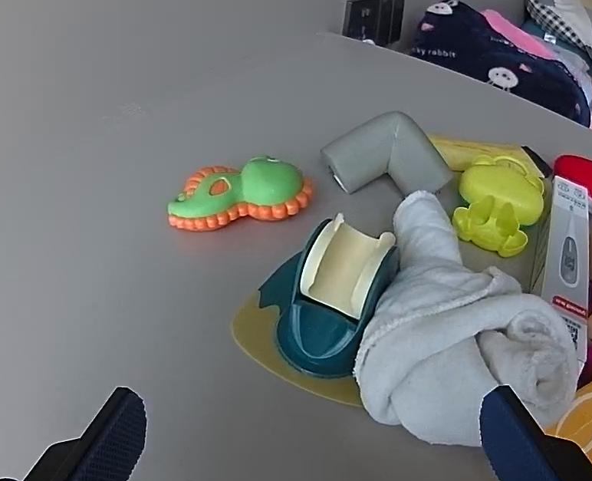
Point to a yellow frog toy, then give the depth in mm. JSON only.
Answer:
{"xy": [492, 200], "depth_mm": 265}

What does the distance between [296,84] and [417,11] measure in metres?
0.49

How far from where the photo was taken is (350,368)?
191 mm

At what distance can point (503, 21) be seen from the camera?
0.69 metres

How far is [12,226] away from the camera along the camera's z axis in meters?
0.25

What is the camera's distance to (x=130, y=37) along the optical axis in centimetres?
34.8

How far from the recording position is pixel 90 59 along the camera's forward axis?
32.5 centimetres

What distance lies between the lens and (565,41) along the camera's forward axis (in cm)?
155.9

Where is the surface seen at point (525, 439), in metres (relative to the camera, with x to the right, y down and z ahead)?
(0.047, 0.040, 0.082)

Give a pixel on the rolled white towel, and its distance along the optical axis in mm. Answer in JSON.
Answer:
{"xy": [452, 343], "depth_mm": 150}

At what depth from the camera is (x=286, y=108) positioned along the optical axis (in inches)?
14.98

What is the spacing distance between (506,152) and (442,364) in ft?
0.80

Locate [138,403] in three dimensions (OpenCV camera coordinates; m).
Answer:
(-0.038, 0.038, 0.104)

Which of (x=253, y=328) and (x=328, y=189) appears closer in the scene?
(x=253, y=328)

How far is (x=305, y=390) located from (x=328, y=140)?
21.0 cm

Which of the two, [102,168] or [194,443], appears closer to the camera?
[194,443]

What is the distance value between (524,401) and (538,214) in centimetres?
15.9

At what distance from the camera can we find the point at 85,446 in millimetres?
81

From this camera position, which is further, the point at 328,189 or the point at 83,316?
the point at 328,189
